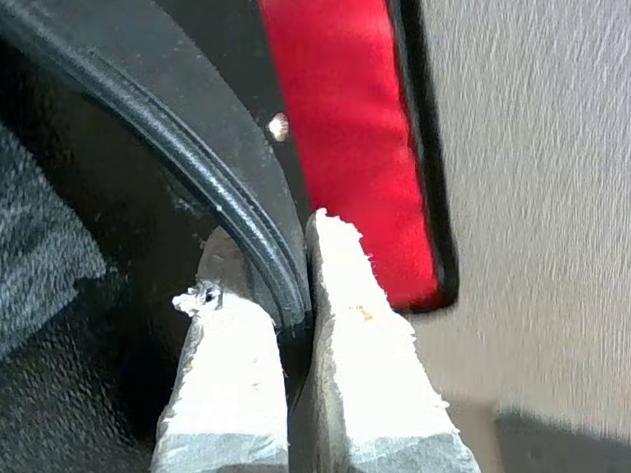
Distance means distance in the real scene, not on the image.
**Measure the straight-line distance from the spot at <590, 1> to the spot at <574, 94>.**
3.3 centimeters

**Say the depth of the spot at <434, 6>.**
20.0 centimeters

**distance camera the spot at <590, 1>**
18.5 centimeters

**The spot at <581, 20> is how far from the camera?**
18.9 centimeters

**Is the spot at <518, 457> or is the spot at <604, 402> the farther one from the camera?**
the spot at <518, 457>

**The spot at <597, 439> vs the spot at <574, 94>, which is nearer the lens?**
the spot at <574, 94>

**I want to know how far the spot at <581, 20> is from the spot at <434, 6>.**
4.7 centimeters

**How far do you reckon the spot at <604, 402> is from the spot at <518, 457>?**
11.0 centimeters

